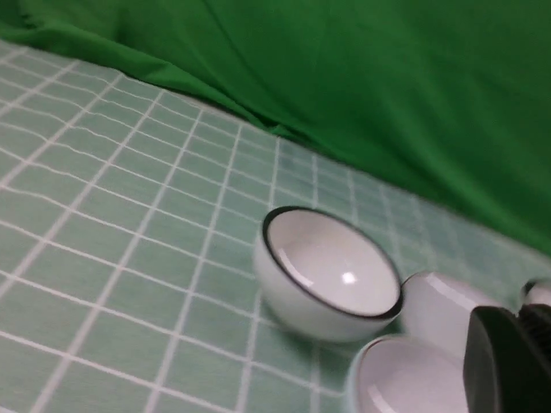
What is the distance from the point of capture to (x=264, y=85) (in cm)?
62.5

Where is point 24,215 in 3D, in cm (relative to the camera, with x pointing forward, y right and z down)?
(33.8, -15.7, 0.6)

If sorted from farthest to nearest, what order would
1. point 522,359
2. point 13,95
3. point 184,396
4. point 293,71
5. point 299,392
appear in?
point 293,71, point 13,95, point 299,392, point 184,396, point 522,359

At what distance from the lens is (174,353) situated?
295 millimetres

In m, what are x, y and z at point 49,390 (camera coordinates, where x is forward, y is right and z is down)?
(0.246, -0.104, 0.085)

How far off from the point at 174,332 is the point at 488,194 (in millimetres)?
518

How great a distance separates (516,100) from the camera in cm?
62.0

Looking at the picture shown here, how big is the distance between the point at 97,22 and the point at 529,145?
53.7cm

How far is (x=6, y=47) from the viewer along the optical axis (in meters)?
0.532

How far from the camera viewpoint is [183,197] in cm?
43.3

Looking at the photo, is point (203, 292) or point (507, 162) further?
point (507, 162)

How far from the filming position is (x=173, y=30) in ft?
1.964

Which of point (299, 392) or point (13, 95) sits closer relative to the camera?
point (299, 392)

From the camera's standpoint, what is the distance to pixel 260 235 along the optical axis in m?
0.333

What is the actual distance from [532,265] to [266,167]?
0.383 metres

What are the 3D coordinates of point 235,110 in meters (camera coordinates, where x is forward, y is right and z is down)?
(0.627, -0.048, -0.114)

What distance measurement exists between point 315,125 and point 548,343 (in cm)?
56.6

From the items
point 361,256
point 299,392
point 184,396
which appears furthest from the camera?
point 361,256

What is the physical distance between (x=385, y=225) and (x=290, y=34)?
24.2 centimetres

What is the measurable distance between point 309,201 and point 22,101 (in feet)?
0.886

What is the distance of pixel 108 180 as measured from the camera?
0.409 metres

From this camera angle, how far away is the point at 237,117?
62.9cm

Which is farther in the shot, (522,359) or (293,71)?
(293,71)
